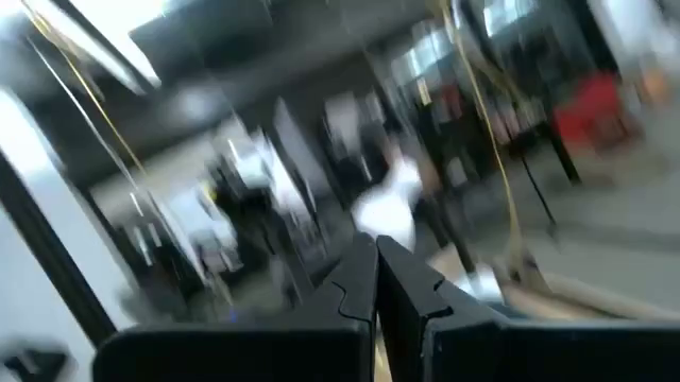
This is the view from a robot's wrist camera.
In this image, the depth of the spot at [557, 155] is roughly 11.3 feet.
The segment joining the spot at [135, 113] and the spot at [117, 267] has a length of 4.9 feet.
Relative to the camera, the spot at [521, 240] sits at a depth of 8.6 feet.
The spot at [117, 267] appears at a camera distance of 10.6 feet.
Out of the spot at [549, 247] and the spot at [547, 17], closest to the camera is the spot at [549, 247].
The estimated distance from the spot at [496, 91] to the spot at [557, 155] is 3.0 feet.
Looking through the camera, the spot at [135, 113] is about 10.7 feet away.
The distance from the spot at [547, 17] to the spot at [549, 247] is 7.8 feet.
